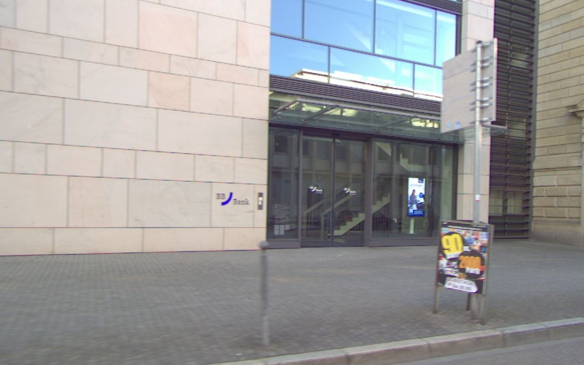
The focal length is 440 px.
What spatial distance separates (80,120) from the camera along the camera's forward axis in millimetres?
9996

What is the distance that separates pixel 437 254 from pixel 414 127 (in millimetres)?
8691

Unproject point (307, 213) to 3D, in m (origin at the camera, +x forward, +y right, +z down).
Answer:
(35.37, 1.26, 2.49)

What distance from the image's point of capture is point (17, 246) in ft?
28.9

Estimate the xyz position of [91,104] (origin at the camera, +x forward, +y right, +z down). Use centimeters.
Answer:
(1010, -457, -170)

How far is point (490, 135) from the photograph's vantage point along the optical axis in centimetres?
1701

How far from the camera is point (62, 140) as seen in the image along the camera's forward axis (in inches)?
387

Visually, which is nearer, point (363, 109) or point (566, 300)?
point (566, 300)

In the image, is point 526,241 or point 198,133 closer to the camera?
point 198,133

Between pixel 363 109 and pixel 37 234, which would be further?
pixel 363 109

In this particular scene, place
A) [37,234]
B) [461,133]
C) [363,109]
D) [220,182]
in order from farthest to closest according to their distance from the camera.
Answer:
[461,133]
[363,109]
[220,182]
[37,234]

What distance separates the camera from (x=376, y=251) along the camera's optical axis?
411 inches

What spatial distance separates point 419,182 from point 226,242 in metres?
32.3

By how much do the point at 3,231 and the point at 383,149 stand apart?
32850 millimetres

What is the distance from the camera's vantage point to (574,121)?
53.3ft

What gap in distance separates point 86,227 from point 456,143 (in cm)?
1170

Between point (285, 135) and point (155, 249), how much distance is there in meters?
25.9

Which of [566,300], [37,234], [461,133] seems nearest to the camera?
[566,300]

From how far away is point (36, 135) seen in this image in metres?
9.64

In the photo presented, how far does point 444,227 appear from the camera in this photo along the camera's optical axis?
5854 millimetres

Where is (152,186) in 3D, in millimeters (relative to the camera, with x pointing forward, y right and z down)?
(10619, -3367, 88)

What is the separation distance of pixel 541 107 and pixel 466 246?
1447cm

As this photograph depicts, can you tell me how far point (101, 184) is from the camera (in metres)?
10.1
